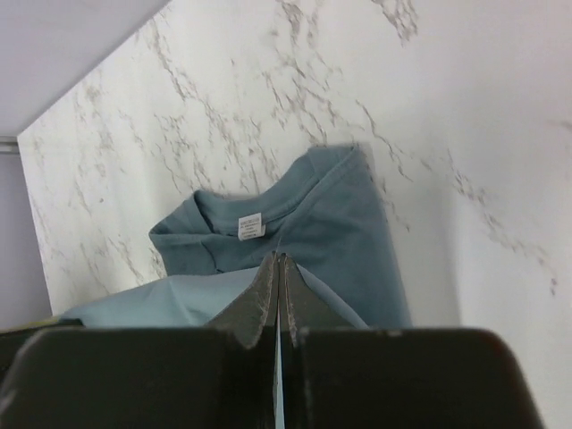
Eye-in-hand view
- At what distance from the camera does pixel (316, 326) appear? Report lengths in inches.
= 3.1
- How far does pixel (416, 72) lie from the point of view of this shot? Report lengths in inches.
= 8.8
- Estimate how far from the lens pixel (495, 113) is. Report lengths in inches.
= 7.9
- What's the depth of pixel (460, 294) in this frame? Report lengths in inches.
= 8.8
